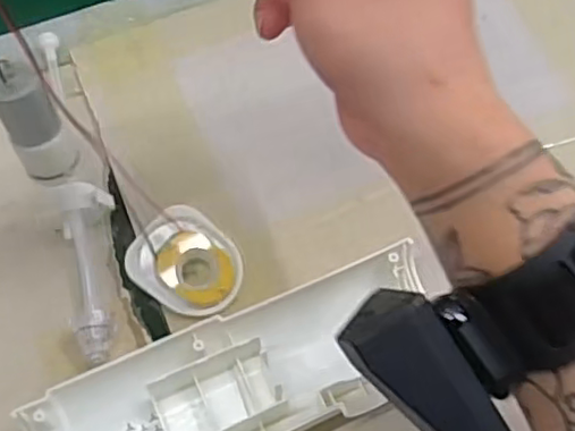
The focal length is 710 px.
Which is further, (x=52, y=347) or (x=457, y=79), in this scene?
(x=52, y=347)

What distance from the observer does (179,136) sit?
42.5cm

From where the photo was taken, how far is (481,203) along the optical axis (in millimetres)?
234

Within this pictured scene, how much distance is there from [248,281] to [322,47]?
6.82 inches

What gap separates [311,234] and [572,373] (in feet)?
0.60

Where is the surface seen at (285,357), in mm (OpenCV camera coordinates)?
(-1, 70, 349)

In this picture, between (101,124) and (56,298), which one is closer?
(56,298)

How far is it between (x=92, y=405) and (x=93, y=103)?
0.19 metres

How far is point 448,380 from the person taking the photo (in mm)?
241

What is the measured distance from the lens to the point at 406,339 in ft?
0.78

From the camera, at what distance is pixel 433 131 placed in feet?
0.75

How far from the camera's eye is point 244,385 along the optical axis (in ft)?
1.14

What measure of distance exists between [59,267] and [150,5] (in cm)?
19.4

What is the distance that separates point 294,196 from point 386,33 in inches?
7.61

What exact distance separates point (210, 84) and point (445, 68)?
244mm

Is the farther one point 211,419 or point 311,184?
point 311,184

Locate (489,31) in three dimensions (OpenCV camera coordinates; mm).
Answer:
(132, -120, 465)

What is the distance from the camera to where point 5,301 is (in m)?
0.38

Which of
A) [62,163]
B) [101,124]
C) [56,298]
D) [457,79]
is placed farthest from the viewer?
[101,124]

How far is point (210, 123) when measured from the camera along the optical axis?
1.426 ft

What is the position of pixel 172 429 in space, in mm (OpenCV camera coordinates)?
(-55, 103, 343)

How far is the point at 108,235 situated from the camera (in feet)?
1.30

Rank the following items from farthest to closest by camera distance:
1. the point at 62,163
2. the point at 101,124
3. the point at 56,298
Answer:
the point at 101,124, the point at 56,298, the point at 62,163
